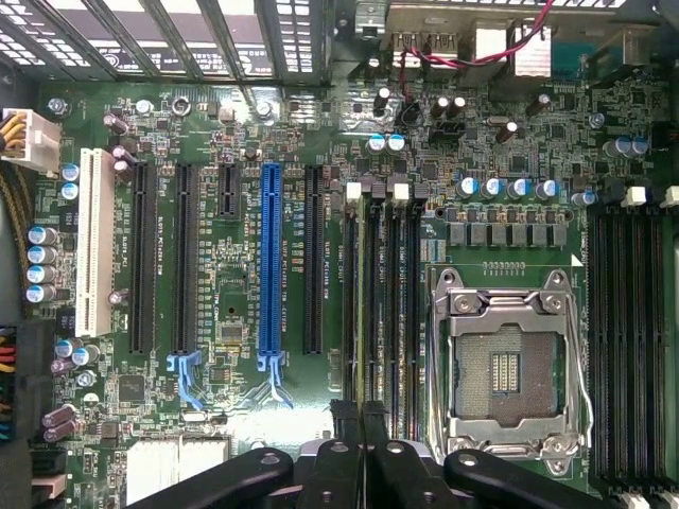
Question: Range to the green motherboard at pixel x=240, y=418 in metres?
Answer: Approximately 0.201 metres.

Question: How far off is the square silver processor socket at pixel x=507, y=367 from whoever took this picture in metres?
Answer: Approximately 0.206 metres.

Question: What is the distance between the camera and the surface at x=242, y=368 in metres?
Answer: Approximately 0.202 metres.

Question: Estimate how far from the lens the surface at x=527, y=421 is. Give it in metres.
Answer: Approximately 0.204 metres.

